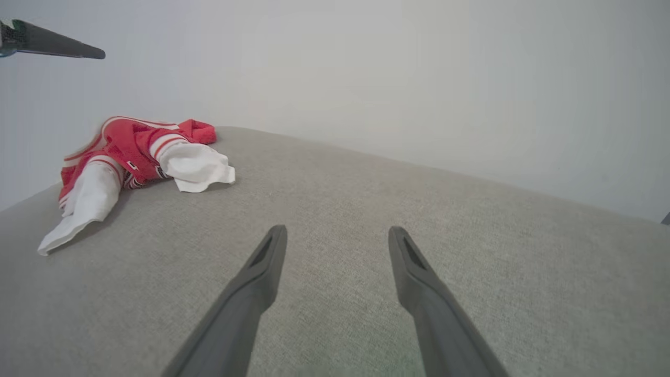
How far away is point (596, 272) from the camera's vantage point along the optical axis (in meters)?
0.18

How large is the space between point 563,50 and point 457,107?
163mm

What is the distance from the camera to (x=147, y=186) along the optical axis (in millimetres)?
347

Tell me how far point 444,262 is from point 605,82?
1.307 ft

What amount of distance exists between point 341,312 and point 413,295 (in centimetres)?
10.7

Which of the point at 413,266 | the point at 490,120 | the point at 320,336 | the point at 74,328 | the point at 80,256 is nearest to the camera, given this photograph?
the point at 413,266

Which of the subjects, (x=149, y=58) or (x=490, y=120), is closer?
(x=490, y=120)

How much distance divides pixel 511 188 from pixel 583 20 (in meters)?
0.27

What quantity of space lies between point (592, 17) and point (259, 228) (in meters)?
0.51

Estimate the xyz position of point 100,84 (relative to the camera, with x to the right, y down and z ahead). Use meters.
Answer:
(-0.759, -0.338, 0.816)

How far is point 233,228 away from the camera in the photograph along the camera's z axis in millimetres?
253

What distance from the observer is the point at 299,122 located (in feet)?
2.23

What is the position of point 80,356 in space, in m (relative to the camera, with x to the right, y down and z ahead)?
(-0.175, 0.117, 0.169)

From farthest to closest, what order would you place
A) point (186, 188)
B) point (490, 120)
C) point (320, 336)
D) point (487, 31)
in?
point (490, 120) > point (487, 31) > point (186, 188) > point (320, 336)

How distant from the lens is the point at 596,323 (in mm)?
154

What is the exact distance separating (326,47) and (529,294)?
550mm

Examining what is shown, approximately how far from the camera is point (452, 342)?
2.42 inches

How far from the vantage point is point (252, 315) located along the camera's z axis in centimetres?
7.5

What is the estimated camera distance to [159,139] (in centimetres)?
31.4

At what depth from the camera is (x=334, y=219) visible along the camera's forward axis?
0.25m

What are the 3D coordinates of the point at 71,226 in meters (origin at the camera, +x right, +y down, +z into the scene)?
(-0.277, 0.040, 0.264)

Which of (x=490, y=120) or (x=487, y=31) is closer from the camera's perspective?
(x=487, y=31)

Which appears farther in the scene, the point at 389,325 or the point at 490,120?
the point at 490,120
